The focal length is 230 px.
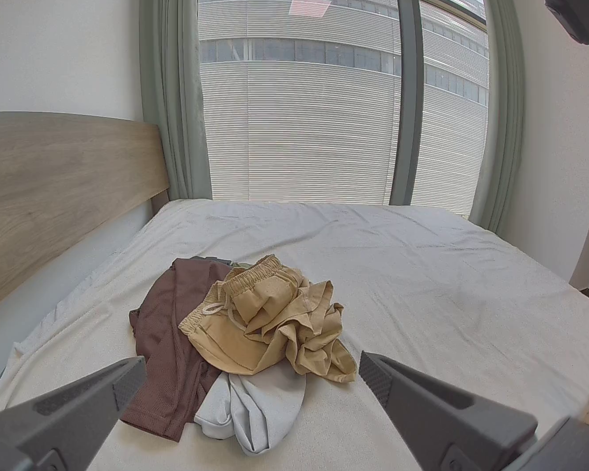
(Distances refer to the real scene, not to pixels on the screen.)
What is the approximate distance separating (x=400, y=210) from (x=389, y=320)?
1.07 metres

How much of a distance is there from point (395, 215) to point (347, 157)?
1.724 ft

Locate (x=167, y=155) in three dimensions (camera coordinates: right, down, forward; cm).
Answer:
(-73.6, -48.7, 118.2)

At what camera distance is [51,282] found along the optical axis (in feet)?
1.27

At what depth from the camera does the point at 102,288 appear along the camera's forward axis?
444mm

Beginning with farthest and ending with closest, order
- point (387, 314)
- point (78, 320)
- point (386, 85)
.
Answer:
1. point (386, 85)
2. point (387, 314)
3. point (78, 320)

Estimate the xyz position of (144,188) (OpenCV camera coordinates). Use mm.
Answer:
(-708, -236, 934)

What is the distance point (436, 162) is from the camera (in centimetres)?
158.9

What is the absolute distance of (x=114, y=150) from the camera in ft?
2.25

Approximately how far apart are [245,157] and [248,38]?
0.80 metres

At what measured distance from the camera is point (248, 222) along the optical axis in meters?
1.01

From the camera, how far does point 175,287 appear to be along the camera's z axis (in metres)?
0.44

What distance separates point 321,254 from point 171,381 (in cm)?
58.9

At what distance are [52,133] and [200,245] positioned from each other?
23.21 inches

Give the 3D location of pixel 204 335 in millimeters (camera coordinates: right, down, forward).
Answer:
(-145, 169, 342)

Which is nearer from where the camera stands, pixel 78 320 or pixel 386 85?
pixel 78 320

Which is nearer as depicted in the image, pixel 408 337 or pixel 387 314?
pixel 408 337

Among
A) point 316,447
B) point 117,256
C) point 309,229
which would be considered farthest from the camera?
point 309,229

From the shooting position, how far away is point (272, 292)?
1.126 feet

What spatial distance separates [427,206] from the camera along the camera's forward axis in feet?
5.61

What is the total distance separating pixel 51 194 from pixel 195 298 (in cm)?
49.6

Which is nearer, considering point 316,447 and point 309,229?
point 316,447

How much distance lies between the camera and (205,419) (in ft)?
0.71
